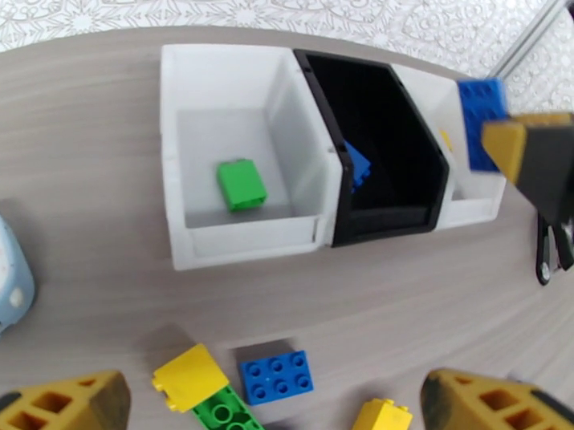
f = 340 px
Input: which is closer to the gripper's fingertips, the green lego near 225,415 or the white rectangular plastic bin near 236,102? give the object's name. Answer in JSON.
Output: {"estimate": "green lego"}
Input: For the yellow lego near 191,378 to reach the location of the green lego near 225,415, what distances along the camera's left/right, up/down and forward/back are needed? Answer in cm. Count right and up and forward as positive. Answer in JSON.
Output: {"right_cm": 2, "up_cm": -3, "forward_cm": 1}
